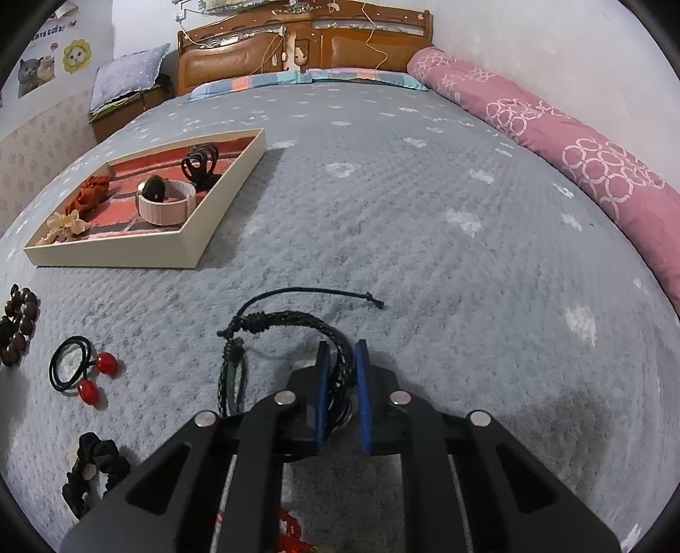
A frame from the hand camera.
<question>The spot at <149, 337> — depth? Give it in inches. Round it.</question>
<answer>5 inches</answer>
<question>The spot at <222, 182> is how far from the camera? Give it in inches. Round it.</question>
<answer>8 inches</answer>
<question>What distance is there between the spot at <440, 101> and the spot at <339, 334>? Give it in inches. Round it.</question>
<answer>43 inches</answer>
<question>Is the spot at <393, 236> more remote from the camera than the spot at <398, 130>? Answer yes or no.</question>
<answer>No</answer>
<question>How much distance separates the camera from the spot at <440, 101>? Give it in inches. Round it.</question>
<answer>32 inches</answer>
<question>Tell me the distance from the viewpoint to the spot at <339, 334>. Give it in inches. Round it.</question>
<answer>5 inches</answer>
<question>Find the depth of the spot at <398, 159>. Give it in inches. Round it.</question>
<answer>12 inches</answer>
